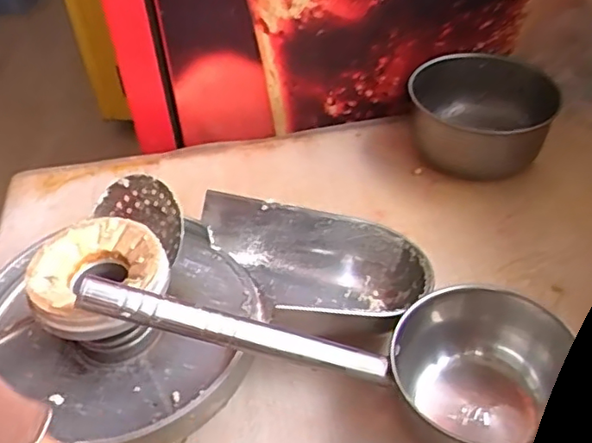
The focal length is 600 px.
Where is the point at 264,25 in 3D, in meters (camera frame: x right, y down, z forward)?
(-0.040, -0.250, 0.766)

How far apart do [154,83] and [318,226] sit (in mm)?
343

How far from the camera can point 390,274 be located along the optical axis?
0.608 meters

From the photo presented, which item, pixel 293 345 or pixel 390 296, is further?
pixel 390 296

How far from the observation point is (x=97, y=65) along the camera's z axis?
161.3cm

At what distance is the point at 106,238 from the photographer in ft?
1.656

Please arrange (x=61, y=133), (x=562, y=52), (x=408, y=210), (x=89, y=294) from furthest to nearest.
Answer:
(x=61, y=133) > (x=562, y=52) > (x=408, y=210) > (x=89, y=294)

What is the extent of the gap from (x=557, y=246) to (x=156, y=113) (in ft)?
1.766

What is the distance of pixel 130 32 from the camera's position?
76.4cm

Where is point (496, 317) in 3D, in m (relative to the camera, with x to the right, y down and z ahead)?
(0.166, 0.080, 0.498)

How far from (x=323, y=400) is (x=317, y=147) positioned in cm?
36.8

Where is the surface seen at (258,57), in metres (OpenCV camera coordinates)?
(-0.050, -0.218, 0.798)

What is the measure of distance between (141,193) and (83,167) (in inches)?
9.75

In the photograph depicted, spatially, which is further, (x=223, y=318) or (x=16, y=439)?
(x=223, y=318)

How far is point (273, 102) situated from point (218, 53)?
10.1cm

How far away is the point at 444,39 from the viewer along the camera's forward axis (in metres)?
0.789

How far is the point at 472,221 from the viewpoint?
69.3 centimetres

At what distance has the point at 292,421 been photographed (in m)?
0.523

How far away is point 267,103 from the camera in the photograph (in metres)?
0.834

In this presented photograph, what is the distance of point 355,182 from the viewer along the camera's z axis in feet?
2.454

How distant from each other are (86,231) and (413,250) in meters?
0.304

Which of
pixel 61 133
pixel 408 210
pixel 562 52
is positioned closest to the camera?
pixel 408 210

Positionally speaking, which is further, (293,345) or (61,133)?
(61,133)
